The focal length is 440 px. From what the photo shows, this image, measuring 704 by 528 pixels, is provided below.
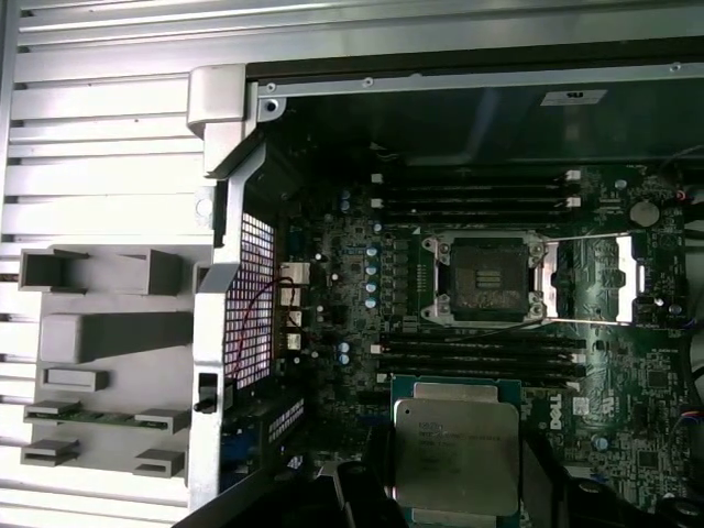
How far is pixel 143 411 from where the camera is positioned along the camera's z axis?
0.368 meters

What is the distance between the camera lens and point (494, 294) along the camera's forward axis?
32.4cm

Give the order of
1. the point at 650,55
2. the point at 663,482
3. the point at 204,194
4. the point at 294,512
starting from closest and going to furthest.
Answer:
the point at 294,512
the point at 650,55
the point at 204,194
the point at 663,482

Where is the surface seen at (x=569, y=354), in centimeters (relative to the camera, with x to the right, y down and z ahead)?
(15.7, 5.9, 31.0)

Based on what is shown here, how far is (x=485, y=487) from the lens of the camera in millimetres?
132

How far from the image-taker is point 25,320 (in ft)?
1.349

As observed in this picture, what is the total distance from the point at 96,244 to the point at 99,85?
15.5 cm

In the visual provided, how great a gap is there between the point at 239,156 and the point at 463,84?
11.6 centimetres

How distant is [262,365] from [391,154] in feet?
0.581

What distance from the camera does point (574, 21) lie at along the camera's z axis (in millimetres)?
345

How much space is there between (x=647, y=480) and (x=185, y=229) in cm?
40.8

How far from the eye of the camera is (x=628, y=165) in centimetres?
31.7

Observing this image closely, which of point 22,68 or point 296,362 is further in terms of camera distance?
point 22,68

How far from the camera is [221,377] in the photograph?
0.208 metres

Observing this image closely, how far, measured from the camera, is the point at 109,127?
16.10 inches

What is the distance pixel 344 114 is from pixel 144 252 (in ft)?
0.691

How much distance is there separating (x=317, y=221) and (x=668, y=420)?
292 millimetres

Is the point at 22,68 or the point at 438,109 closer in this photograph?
the point at 438,109

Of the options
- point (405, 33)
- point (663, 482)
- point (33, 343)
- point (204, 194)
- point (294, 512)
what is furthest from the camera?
point (33, 343)

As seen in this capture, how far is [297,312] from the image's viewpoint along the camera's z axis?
0.334m

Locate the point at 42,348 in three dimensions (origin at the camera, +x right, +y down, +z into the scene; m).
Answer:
(-0.179, 0.044, 0.252)

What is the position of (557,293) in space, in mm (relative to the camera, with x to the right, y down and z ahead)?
(147, 15, 308)

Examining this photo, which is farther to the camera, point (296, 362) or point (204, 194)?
point (296, 362)
